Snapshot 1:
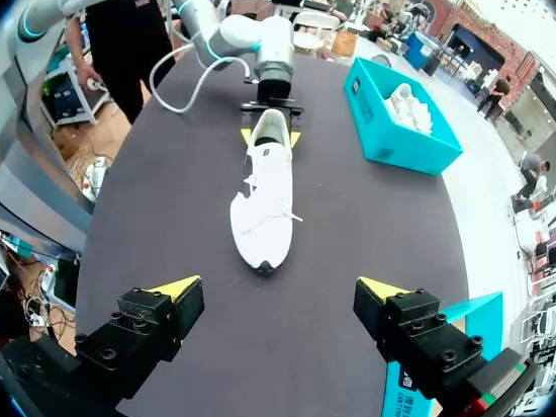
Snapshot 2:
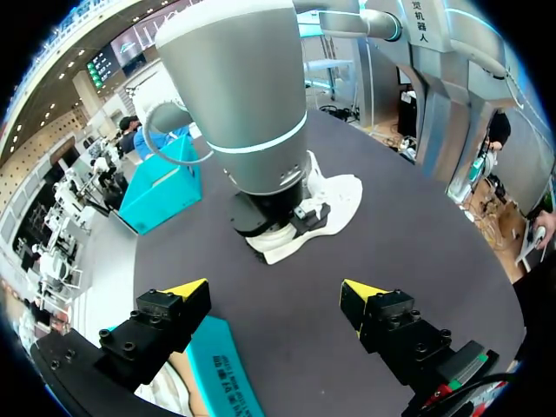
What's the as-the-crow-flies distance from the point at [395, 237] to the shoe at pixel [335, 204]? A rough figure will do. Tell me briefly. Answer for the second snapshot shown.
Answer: 156 millimetres
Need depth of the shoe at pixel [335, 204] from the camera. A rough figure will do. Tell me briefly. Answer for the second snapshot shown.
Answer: Approximately 362 millimetres.
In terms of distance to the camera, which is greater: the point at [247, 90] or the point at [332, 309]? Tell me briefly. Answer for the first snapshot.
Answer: The point at [247, 90].
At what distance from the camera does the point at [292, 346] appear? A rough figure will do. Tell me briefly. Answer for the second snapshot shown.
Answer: Close to 266 millimetres.
